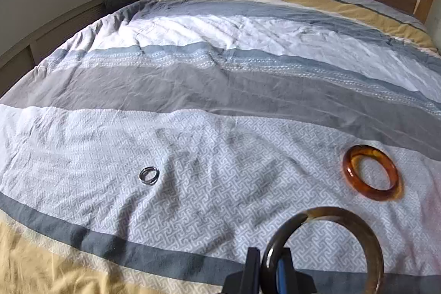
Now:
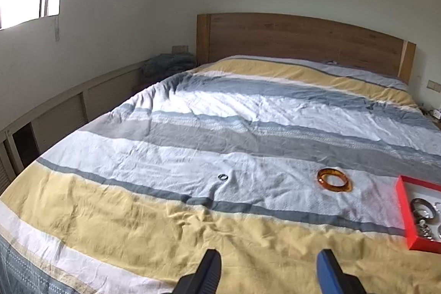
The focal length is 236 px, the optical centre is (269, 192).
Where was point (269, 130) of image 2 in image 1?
[251, 62]
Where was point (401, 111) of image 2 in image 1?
[423, 54]
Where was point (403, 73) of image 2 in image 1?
[420, 12]
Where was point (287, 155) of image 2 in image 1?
[283, 112]
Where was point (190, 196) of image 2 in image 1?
[88, 230]
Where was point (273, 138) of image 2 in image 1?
[258, 77]
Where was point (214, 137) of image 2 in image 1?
[156, 81]
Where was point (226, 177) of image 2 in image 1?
[154, 174]
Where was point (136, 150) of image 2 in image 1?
[38, 126]
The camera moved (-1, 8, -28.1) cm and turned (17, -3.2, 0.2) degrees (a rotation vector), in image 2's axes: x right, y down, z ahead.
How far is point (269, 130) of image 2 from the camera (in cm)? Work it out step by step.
Match in image 1: (251, 62)
Lens distortion: too large to triangulate
Depth ≈ 72.9 cm
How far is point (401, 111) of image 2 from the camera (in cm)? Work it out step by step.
Match in image 1: (423, 54)
Lens distortion: too large to triangulate
Depth ≈ 121.2 cm
